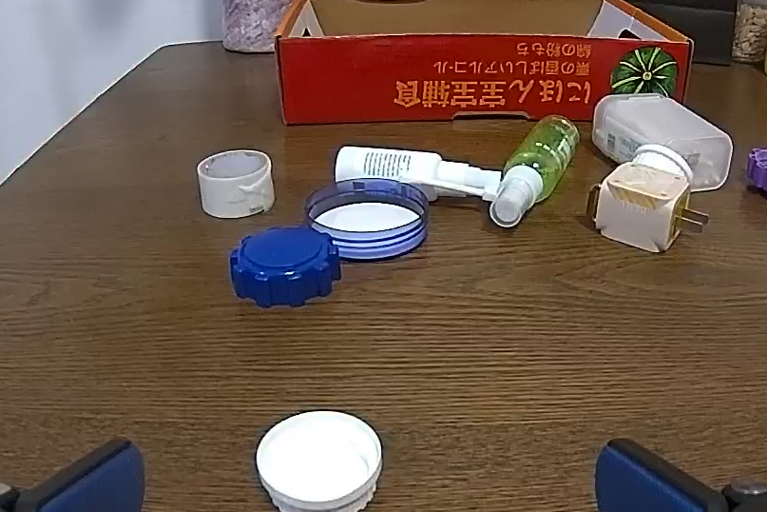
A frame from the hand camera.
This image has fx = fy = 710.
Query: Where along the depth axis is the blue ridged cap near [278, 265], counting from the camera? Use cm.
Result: About 33.1 centimeters
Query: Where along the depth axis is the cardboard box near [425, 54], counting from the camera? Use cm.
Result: About 51.2 centimeters
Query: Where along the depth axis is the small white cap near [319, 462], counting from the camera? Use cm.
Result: About 22.5 centimeters
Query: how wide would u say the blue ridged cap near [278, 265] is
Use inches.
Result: About 2.1 inches
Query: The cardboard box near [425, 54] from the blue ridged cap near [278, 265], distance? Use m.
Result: About 0.255 meters
